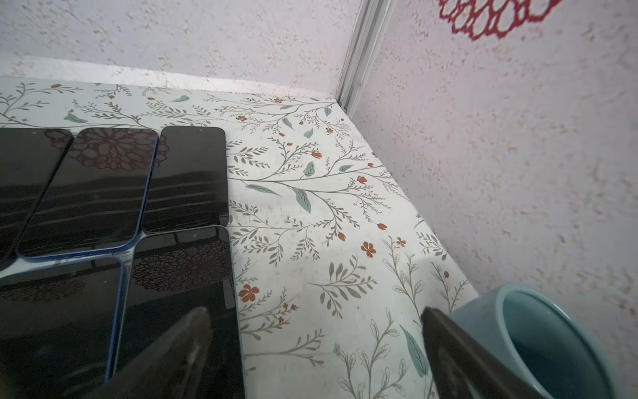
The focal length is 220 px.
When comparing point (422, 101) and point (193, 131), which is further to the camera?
point (422, 101)

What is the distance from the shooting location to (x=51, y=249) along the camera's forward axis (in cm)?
16.8

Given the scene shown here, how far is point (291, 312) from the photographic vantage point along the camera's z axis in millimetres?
185

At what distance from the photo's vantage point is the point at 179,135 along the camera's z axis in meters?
0.277

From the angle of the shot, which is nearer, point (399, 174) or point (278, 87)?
point (399, 174)

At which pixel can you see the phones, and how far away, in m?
(93, 193), 0.203 m

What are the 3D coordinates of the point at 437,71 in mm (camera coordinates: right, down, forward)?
(170, -162, 312)

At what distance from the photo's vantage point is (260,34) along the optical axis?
40.3cm

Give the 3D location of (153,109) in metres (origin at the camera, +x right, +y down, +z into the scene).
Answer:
(-0.227, -0.111, 0.310)

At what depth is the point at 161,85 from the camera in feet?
1.252

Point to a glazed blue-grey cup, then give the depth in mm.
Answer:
(538, 341), 175 mm

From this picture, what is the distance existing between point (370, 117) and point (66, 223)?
0.436 metres

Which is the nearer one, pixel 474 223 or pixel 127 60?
pixel 474 223

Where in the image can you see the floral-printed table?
[310,207]

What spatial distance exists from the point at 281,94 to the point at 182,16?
192 millimetres

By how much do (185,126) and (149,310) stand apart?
0.213 metres

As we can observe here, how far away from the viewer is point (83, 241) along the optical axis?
17.7cm

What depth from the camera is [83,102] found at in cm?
28.6

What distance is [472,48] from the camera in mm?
272

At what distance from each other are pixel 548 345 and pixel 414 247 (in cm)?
12.3
